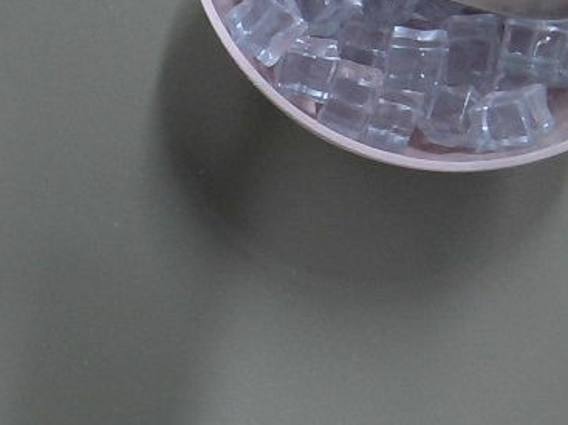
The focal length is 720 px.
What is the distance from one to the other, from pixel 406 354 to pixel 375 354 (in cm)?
1.4

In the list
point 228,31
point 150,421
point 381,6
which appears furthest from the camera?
point 150,421

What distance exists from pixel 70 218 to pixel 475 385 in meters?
0.206

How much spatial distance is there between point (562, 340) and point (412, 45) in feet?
0.511

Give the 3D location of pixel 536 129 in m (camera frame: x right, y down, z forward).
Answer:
(0.096, -0.032, 0.286)

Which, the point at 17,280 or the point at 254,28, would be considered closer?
the point at 254,28

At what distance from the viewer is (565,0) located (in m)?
0.264

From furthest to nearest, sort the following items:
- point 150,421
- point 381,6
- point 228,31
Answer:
1. point 150,421
2. point 381,6
3. point 228,31

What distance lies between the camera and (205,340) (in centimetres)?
33.3

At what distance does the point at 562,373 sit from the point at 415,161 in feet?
0.489

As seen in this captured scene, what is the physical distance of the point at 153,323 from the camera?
0.332 m

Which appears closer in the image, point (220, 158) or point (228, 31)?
point (228, 31)

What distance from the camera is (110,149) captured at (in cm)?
33.9

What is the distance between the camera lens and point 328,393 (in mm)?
333

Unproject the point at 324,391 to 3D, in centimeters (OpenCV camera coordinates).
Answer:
(1.9, 8.4, 33.3)

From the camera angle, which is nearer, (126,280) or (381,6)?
(381,6)

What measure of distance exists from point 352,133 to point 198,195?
8.6 centimetres

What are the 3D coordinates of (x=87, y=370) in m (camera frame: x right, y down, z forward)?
(-0.093, 0.075, 0.329)

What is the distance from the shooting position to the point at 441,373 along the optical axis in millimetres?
336

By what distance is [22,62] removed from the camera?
34.1cm

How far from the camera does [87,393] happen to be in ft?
1.076

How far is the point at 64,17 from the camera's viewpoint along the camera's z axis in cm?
34.4
